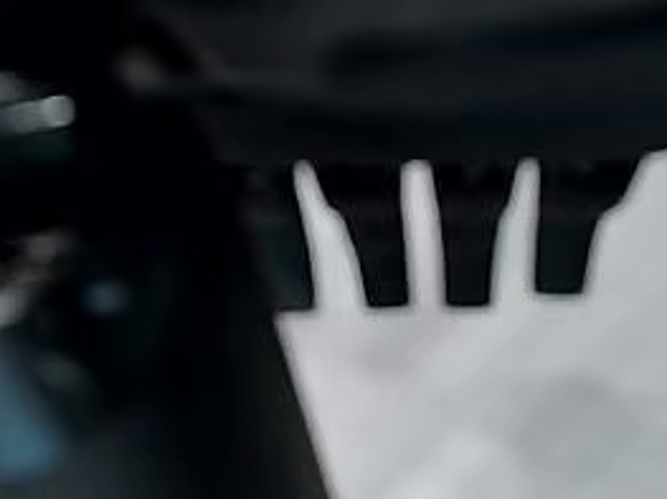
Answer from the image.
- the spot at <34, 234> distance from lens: 6.1 centimeters.
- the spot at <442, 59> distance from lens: 5.9 centimeters.
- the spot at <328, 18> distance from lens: 5.5 centimeters.
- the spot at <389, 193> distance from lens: 13.1 centimeters.
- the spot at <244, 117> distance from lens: 6.9 centimeters.
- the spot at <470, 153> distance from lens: 7.9 centimeters.
